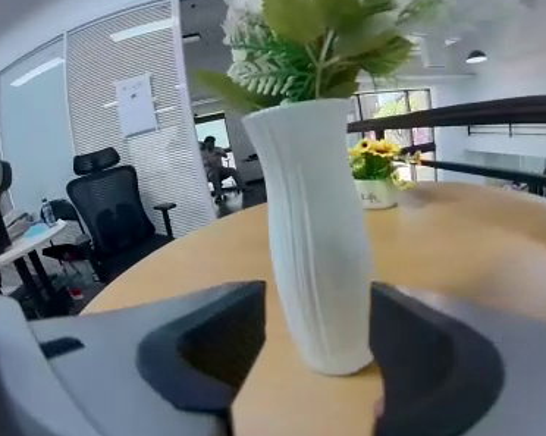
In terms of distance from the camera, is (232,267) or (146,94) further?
(146,94)

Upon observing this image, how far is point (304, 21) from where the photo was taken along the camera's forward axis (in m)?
0.094

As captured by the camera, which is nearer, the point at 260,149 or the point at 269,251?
the point at 260,149

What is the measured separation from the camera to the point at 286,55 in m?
0.110

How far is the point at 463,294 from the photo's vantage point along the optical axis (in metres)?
0.192

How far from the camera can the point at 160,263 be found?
0.477m

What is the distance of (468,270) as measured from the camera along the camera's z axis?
21.6cm

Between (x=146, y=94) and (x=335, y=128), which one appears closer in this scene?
(x=335, y=128)

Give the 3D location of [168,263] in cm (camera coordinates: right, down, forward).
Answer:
(-22.5, 10.0, 46.9)

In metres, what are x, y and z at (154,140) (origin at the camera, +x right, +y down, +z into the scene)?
(-0.936, -0.568, 1.588)

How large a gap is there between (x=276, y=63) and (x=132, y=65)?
2.006m

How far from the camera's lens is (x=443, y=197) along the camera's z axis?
0.417 m

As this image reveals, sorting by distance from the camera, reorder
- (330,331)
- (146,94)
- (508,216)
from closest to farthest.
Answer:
(330,331) < (508,216) < (146,94)

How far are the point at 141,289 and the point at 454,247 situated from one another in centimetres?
52.5

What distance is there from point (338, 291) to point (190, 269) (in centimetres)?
35.9

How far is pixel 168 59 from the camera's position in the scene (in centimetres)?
139.7

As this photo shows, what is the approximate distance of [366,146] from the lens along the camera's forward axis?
1.378ft

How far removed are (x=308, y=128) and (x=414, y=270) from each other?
257 millimetres

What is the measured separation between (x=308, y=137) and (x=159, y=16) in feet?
6.984

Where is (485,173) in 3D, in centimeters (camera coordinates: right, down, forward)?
(65.7, -11.3, 48.6)

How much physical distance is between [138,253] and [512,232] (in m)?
1.684

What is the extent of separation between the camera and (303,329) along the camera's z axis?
6.23 inches

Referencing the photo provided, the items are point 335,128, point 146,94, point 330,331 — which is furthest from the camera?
point 146,94
